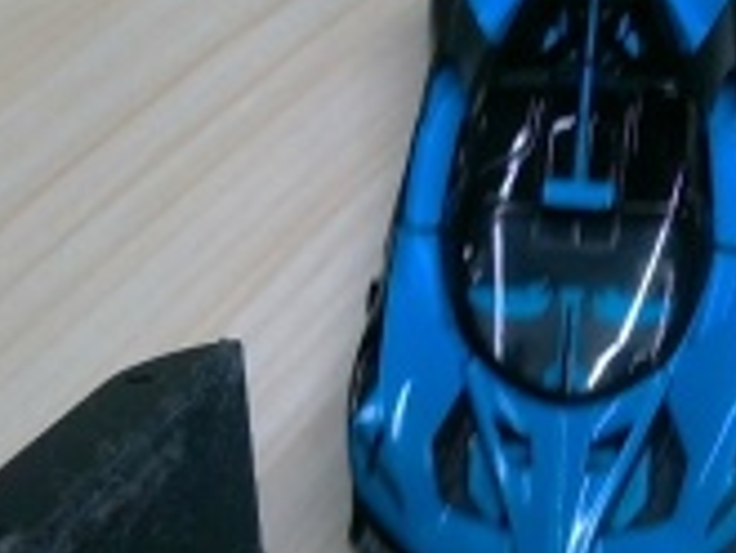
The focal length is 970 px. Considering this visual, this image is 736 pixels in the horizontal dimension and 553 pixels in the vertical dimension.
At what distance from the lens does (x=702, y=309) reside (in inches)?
5.89

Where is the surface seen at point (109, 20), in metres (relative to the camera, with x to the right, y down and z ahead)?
(-0.058, -0.060, 0.246)

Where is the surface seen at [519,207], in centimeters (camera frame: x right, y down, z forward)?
(2.6, -1.2, 16.2)

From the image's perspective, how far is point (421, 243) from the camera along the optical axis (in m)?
0.164

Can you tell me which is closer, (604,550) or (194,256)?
(604,550)

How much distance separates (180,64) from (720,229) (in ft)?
0.435

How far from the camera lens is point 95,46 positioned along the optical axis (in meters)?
0.242

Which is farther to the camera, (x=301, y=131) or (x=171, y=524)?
(x=301, y=131)

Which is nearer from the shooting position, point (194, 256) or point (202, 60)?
point (194, 256)

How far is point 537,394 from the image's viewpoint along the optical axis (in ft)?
0.484

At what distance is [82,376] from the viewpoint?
192mm

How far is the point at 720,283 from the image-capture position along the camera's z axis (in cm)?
15.1

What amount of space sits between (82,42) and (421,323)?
0.129m

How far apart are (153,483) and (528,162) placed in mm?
103

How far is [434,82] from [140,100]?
0.077m

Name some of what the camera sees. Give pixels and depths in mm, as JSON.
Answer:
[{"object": "car", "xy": [586, 278], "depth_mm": 154}]

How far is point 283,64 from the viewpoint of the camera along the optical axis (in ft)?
0.754

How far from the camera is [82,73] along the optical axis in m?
0.237
